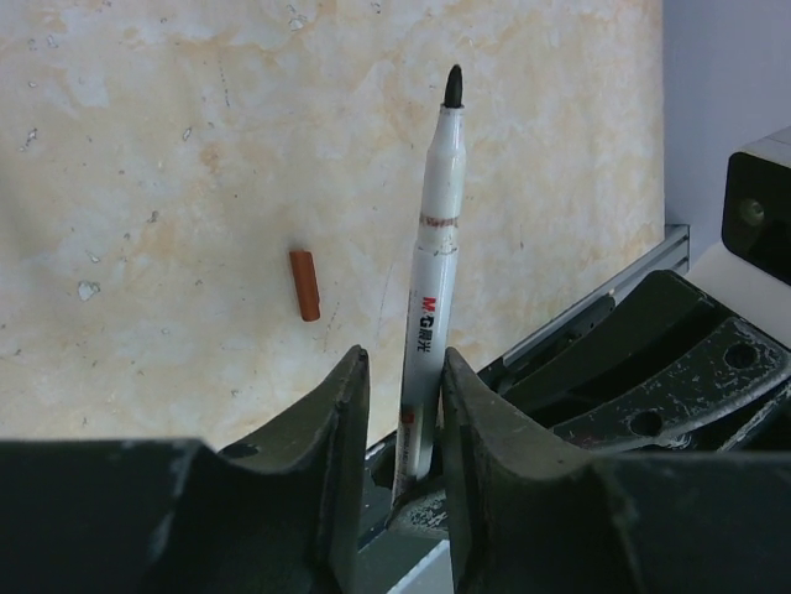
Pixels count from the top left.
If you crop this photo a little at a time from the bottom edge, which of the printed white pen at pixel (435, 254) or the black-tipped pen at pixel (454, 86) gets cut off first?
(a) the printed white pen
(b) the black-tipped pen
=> (a) the printed white pen
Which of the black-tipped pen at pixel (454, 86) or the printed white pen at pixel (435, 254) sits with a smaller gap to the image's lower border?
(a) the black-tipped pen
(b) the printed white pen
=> (b) the printed white pen
